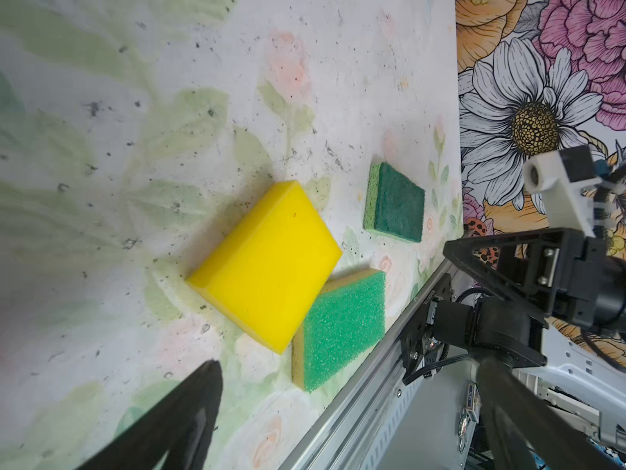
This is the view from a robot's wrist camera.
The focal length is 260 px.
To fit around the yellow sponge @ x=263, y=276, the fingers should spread 8.3 cm.
